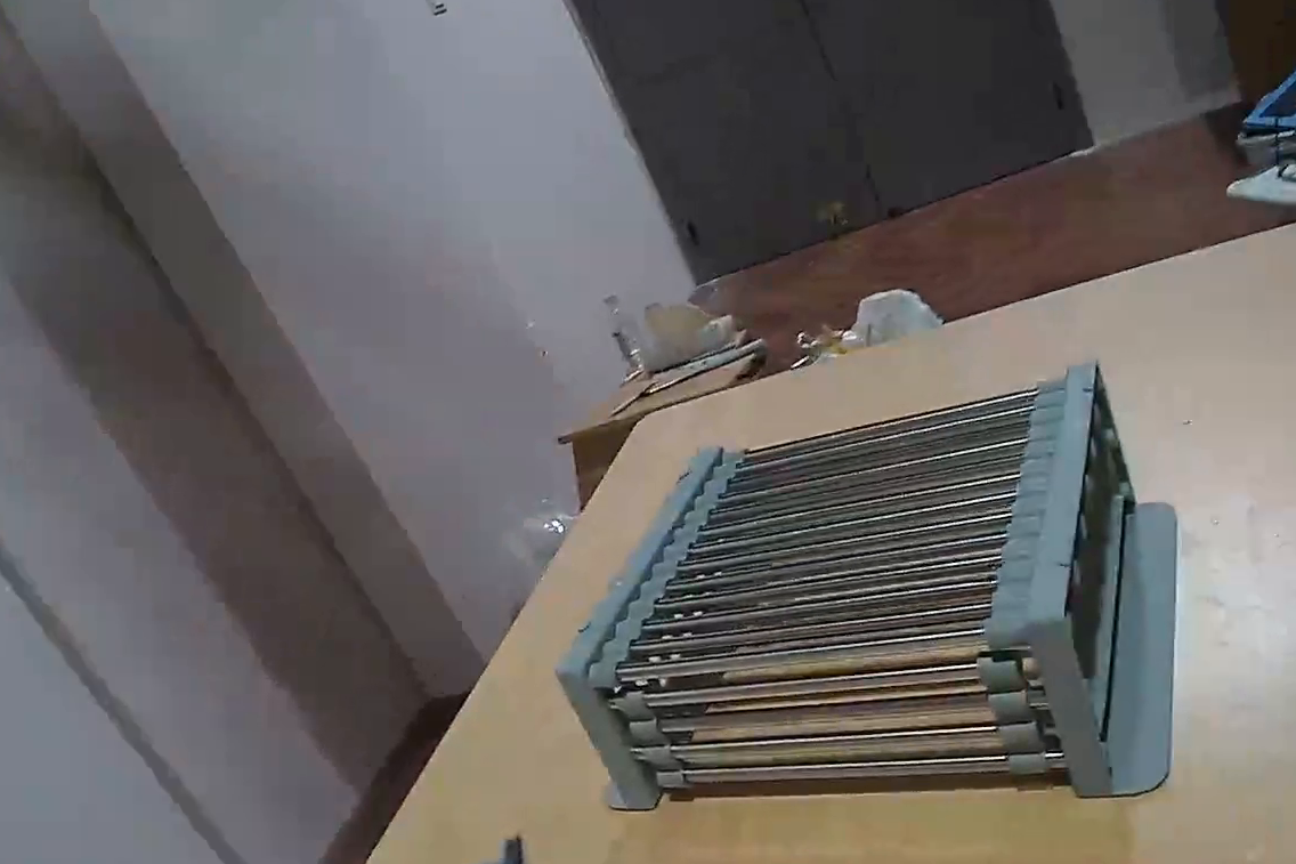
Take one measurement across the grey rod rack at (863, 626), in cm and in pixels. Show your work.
Real size: about 27.3 cm
Edges: (605, 594), (1174, 578)
Apparent size = sqrt((1174 - 605)^2 + (594 - 578)^2) = 569 px
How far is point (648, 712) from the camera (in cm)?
51.3
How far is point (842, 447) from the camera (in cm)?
59.4
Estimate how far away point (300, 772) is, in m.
2.129
